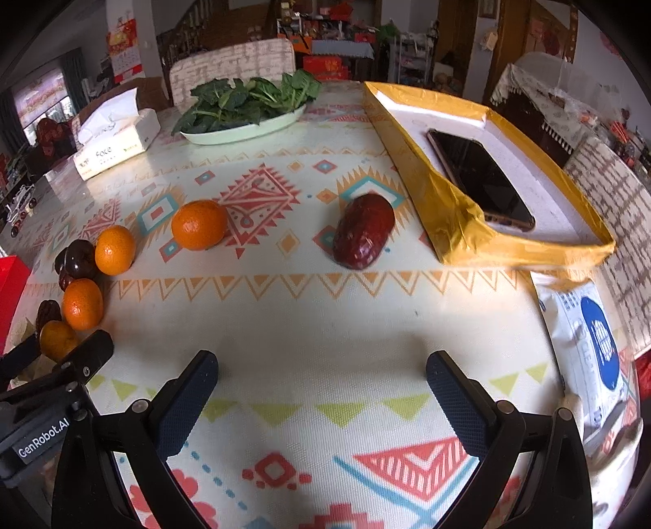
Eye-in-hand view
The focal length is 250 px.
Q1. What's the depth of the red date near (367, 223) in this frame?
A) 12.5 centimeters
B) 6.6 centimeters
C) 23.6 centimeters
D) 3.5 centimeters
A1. A)

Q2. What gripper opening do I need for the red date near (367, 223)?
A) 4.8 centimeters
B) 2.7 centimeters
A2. B)

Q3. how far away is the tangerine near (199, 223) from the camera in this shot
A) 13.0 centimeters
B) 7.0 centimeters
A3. A)

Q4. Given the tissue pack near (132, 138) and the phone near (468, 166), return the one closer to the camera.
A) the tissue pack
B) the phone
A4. B)

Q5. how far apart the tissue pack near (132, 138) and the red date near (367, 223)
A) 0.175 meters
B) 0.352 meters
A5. B)

